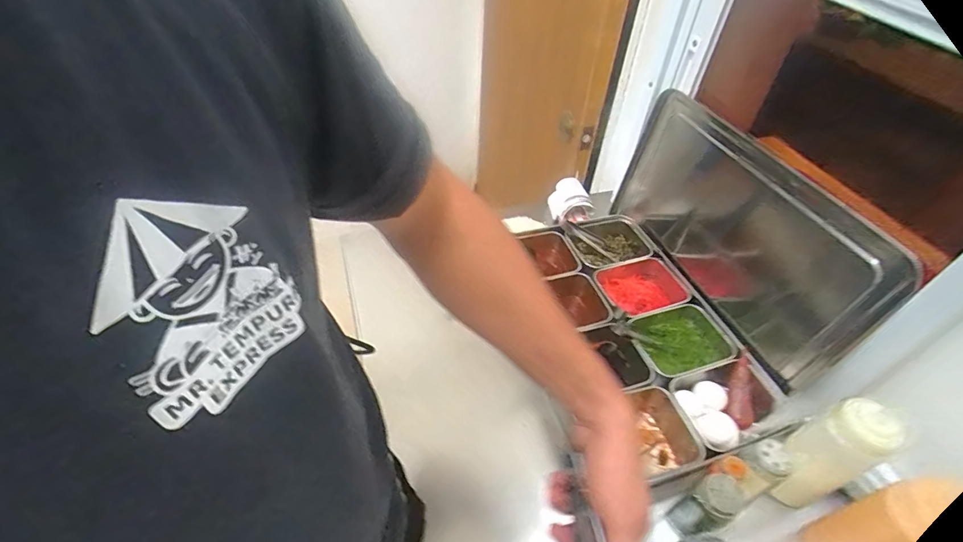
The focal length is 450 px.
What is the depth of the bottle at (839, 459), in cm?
49.5
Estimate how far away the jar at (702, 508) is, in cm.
48.7
